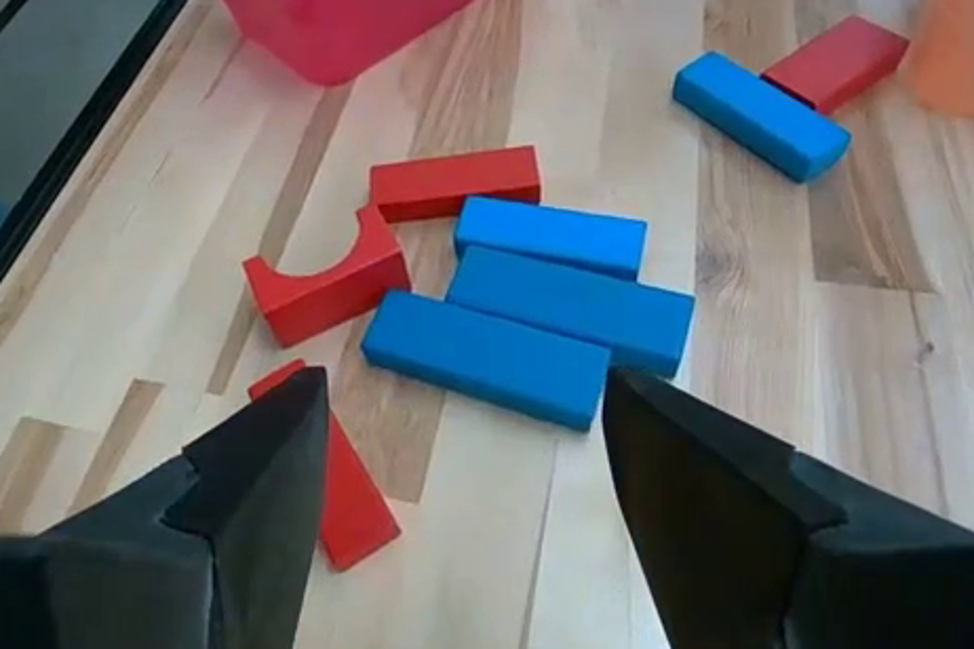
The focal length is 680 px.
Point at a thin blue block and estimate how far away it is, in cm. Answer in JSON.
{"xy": [625, 317], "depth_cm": 25.2}
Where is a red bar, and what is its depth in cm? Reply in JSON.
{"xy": [418, 186], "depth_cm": 30.5}
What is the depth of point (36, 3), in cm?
209.6
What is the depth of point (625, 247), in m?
0.27
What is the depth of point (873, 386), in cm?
23.6
